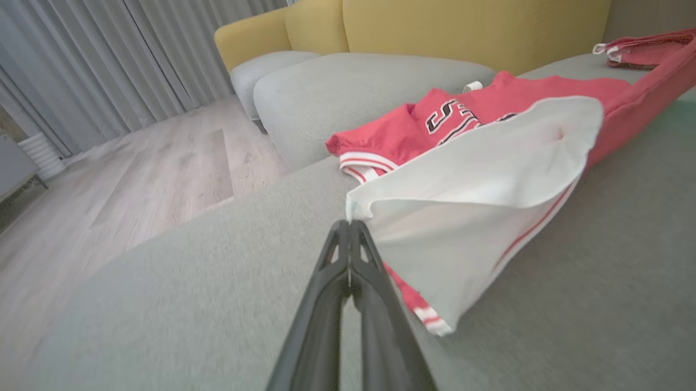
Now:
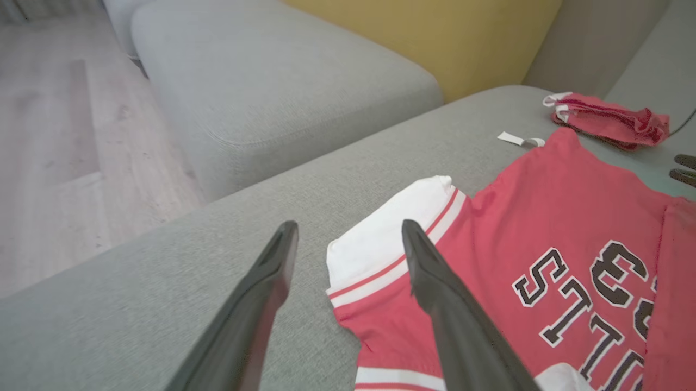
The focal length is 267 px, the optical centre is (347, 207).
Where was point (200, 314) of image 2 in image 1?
[298, 200]
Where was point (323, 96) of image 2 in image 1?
[389, 97]
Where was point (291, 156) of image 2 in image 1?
hidden
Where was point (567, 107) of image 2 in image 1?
[617, 48]
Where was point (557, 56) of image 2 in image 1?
[630, 23]
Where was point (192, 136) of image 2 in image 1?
[295, 143]
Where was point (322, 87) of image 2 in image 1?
[388, 92]
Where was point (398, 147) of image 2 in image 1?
hidden
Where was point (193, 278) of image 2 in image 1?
[294, 188]
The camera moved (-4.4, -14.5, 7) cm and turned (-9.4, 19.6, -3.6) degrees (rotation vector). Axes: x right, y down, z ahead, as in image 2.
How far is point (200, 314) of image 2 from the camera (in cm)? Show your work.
Same point in image 1: (298, 200)
Lens distortion: small
Corrected for the turn = (298, 200) rotated by (9.4, -19.6, 3.6) degrees = (193, 144)
Shift in y = 144 − 314 = -170 px
Pixels from centre = 144 − 207 = -63 px
Depth = (focal length × move down − pixels from centre × move ahead) ÷ shift = (267 × (-14.5) − (-63) × 7) ÷ (-170) = (-3871.5 − (-441)) ÷ (-170) = -3430.5 ÷ (-170) = 20.2 cm
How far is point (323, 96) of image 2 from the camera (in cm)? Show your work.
Same point in image 1: (389, 97)
Lens distortion: small
Corrected for the turn = (389, 97) rotated by (9.4, -19.6, 3.6) degrees = (305, 41)
Shift in y = 41 − 96 = -55 px
Pixels from centre = 41 − 207 = -166 px
Depth = (focal length × move down − pixels from centre × move ahead) ÷ shift = (267 × (-14.5) − (-166) × 7) ÷ (-55) = (-3871.5 − (-1162)) ÷ (-55) = -2709.5 ÷ (-55) = 49.3 cm
